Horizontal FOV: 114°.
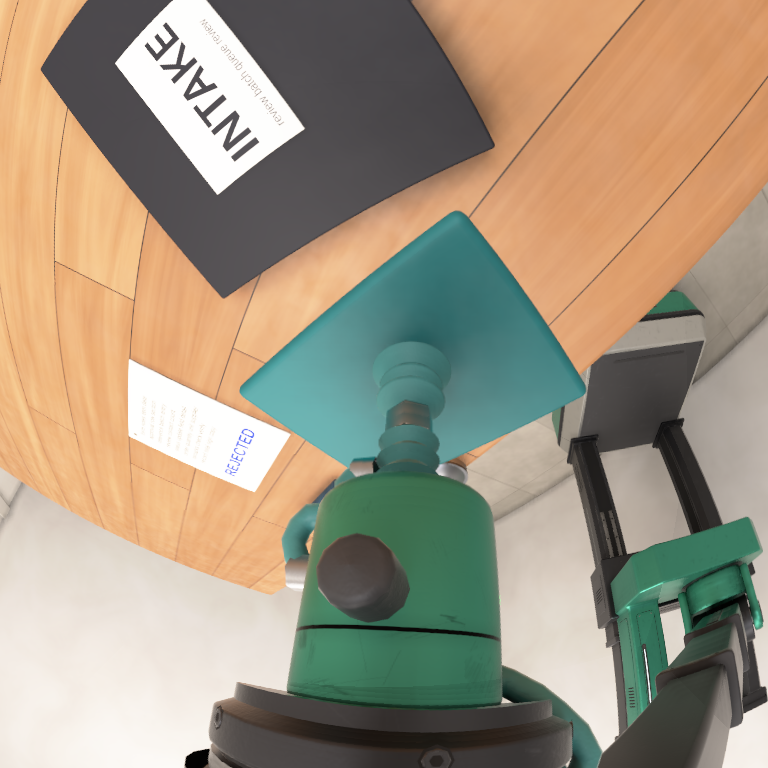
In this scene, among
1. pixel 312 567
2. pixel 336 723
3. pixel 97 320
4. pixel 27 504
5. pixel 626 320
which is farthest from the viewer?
pixel 27 504

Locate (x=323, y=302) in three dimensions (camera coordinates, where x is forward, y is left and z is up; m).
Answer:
(0.326, 0.052, 0.071)

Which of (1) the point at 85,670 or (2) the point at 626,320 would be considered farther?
(1) the point at 85,670

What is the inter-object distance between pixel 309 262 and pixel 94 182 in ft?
0.730

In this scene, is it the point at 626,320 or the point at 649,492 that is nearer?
the point at 626,320

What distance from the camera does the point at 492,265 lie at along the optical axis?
0.307 feet

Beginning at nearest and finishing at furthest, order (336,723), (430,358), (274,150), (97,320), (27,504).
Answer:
(336,723)
(430,358)
(274,150)
(97,320)
(27,504)

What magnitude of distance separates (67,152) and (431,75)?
31.9cm

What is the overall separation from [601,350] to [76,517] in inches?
81.94

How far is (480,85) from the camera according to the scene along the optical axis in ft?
0.642

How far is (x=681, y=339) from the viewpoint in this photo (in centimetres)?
86.4

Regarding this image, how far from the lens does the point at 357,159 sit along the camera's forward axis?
218 mm

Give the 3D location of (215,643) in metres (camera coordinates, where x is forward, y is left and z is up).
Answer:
(1.377, 0.775, -1.194)

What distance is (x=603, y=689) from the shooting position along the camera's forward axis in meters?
0.982

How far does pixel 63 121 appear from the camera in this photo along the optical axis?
0.198 metres

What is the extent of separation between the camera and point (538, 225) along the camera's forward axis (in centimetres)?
26.2

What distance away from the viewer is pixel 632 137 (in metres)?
0.200

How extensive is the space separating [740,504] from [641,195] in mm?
1352

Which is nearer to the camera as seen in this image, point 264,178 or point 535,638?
point 264,178

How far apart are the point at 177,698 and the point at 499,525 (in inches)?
74.64

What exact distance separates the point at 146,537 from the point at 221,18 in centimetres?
108.1

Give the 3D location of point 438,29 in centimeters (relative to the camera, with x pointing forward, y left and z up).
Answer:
(17.1, -3.5, 22.6)

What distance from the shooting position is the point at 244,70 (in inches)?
6.83
